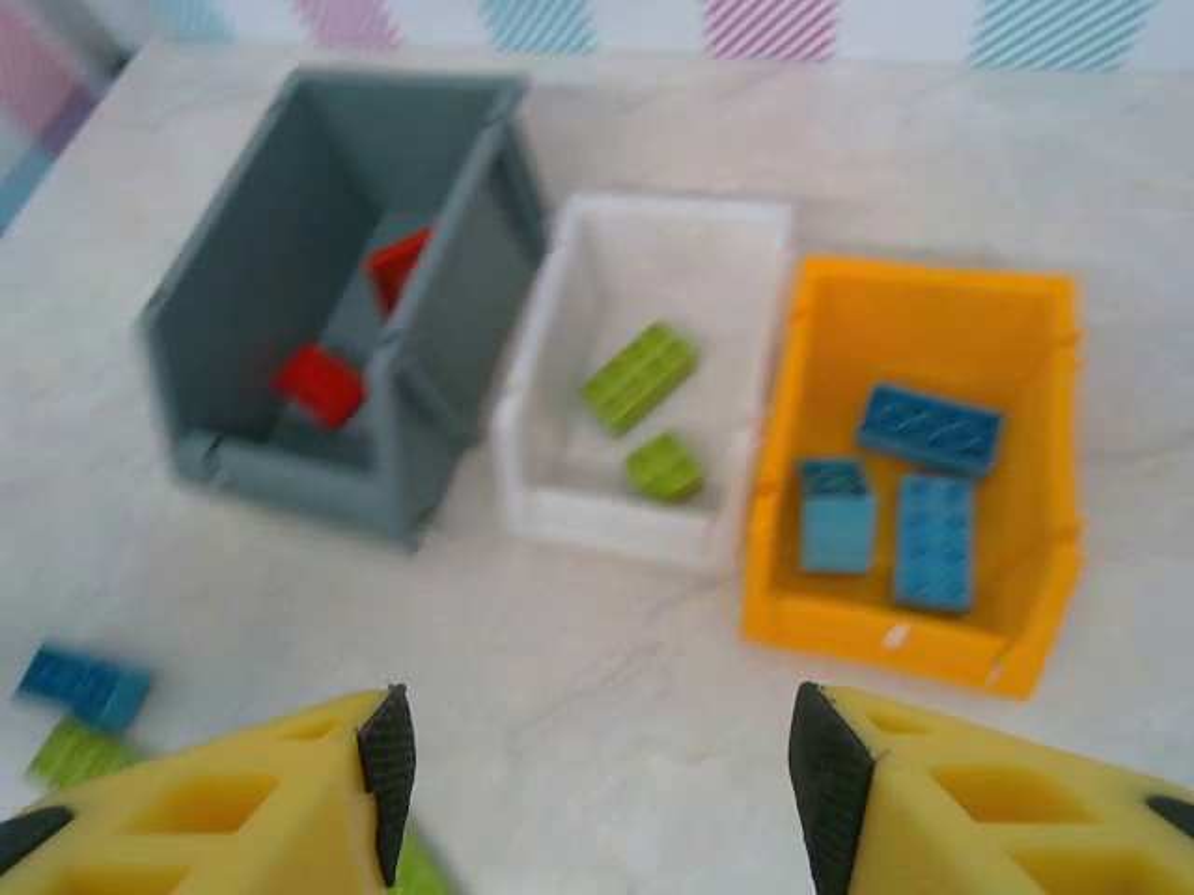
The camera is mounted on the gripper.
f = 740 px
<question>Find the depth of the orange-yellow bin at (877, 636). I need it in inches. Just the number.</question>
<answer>12.2</answer>
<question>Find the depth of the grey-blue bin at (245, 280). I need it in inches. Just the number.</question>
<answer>16.5</answer>
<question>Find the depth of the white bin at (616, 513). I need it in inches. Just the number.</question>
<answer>13.9</answer>
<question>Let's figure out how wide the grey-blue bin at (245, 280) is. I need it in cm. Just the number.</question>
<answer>17.7</answer>
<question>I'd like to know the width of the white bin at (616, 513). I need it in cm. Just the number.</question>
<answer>12.5</answer>
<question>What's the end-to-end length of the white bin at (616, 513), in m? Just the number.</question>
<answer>0.187</answer>
